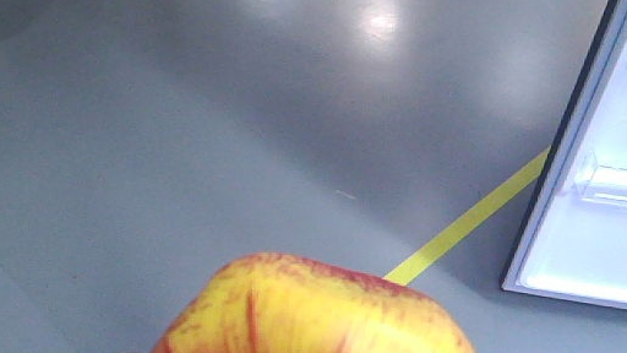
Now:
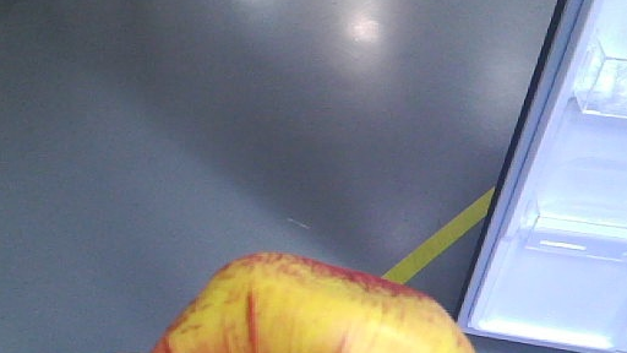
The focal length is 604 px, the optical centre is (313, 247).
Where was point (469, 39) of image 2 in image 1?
[496, 27]
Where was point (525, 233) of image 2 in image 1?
[581, 187]
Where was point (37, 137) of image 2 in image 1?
[90, 116]
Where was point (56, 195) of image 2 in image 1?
[114, 168]
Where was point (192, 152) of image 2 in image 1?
[239, 130]
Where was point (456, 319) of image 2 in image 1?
[504, 278]
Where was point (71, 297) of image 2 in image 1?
[136, 260]
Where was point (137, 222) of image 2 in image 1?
[192, 193]
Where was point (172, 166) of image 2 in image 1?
[220, 142]
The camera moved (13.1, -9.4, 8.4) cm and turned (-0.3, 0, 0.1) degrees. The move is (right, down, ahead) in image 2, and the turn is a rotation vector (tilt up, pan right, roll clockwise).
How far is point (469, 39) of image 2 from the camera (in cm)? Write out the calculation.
In image 1: (496, 27)
Lens distortion: small
With the camera's turn undone = (496, 27) rotated by (0.3, 0, -0.1) degrees = (496, 23)
Parallax in x = 496 - 469 = 27 px
Pixels from centre = 496 - 313 = 183 px
Depth = (focal length * move right - pixels from centre * move ahead) / parallax = (604 * 13.1 - 183 * 8.4) / 27 = (7912.4 - 1537.2) / 27 = 6375.2 / 27 = 236.1 cm
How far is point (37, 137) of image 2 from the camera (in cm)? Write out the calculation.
In image 1: (90, 116)
Lens distortion: small
With the camera's turn undone = (90, 116) rotated by (0.3, 0, -0.1) degrees = (90, 113)
Parallax in x = 90 - 37 = 53 px
Pixels from centre = 90 - 313 = -223 px
Depth = (focal length * move right - pixels from centre * move ahead) / parallax = (604 * 13.1 - (-223) * 8.4) / 53 = (7912.4 - (-1873.2)) / 53 = 9785.6 / 53 = 184.6 cm
